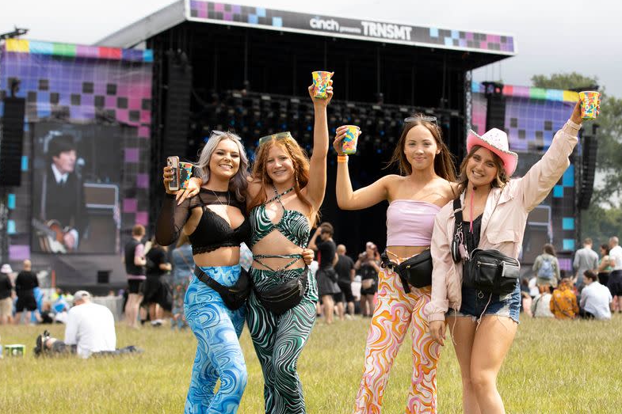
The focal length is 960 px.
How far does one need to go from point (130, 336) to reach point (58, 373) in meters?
4.70

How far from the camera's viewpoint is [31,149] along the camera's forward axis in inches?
923

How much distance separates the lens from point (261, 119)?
2501 cm

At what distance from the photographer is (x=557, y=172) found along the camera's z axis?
4.86m

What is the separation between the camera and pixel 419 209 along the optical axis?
5463 mm

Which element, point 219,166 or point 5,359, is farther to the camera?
point 5,359

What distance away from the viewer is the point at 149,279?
16683 mm

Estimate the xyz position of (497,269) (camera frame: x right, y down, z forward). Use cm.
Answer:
(94, 32, 484)

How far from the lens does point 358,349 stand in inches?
449

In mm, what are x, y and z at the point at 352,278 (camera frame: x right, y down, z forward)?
(871, 1479, 19954)

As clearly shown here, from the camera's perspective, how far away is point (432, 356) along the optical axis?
5336 mm

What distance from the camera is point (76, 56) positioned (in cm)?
2395

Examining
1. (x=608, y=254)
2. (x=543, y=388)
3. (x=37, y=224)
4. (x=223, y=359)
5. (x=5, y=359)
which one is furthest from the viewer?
(x=37, y=224)

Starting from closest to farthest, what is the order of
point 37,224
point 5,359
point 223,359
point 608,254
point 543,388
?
point 223,359 < point 543,388 < point 5,359 < point 608,254 < point 37,224

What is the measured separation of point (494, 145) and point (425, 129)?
1.95ft

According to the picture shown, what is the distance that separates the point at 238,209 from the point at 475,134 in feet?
4.73

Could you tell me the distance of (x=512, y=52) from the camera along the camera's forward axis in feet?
87.6

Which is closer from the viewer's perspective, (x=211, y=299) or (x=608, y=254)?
(x=211, y=299)

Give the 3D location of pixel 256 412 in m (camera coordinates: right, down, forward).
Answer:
(-0.41, 1.55, 7.26)

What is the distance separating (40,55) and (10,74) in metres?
0.87

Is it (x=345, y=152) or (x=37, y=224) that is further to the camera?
(x=37, y=224)

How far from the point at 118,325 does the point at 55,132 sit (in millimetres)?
7810

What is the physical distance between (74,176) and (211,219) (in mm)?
19066
